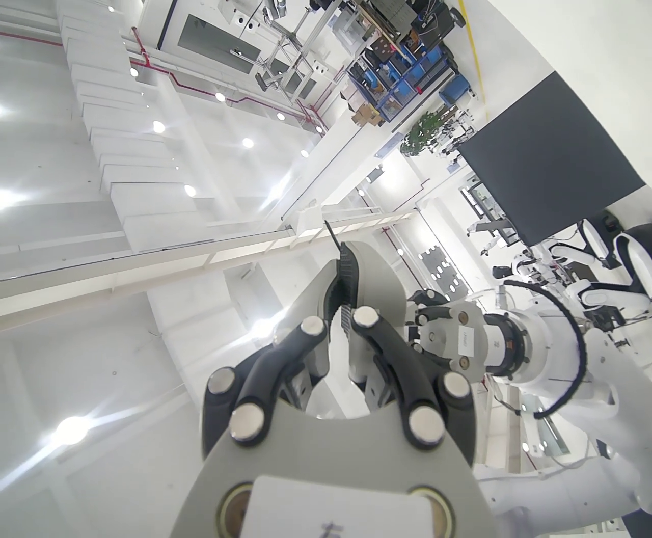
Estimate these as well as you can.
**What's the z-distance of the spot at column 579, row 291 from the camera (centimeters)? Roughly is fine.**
Close to 184 centimeters.

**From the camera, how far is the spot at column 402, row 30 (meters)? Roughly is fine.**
The camera is 3.31 meters from the spot at column 402, row 30.

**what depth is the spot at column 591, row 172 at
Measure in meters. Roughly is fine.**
The spot at column 591, row 172 sits about 1.12 meters away.

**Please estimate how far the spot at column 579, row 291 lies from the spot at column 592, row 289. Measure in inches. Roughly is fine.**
Somewhere around 3 inches.

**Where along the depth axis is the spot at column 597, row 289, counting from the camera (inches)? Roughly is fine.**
Estimated at 70 inches.

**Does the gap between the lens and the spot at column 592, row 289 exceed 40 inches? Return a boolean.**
true

